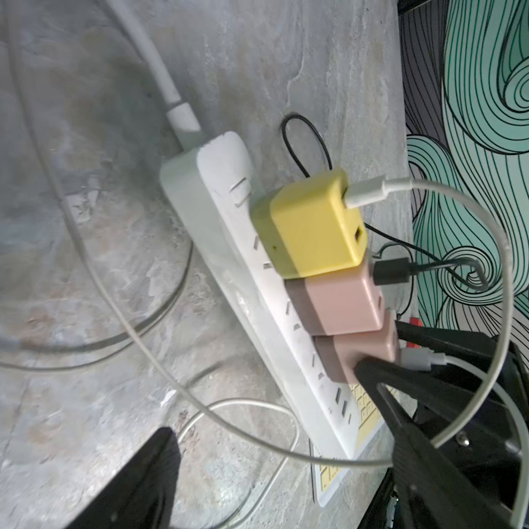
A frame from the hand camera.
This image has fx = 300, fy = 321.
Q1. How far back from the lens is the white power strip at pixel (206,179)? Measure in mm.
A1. approximately 129 millimetres

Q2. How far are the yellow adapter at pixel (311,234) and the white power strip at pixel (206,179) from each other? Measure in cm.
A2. approximately 5.2 centimetres

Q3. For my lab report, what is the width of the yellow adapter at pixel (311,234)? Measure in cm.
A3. approximately 4.9 centimetres

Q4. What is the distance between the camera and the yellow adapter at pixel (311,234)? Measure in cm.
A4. approximately 13.8 centimetres

